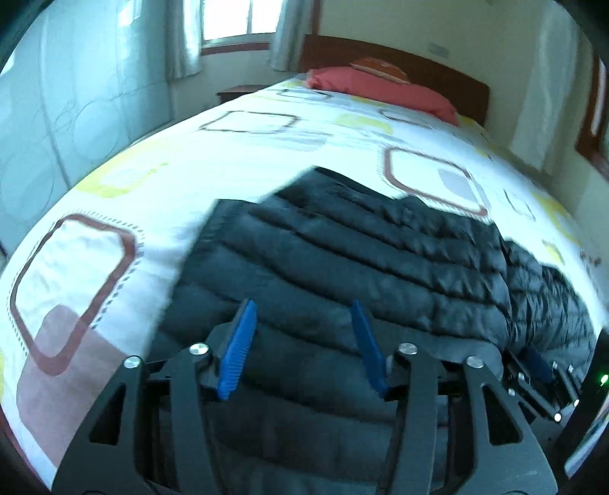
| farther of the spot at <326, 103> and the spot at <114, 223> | The spot at <326, 103>. |
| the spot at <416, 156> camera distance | 488 mm. |
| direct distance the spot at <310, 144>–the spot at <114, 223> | 385 mm. |
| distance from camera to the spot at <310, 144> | 451 mm. |
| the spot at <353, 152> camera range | 443 mm. |
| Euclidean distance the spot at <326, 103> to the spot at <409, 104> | 527 mm. |
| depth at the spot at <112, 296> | 174 mm. |
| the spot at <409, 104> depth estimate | 974 mm. |
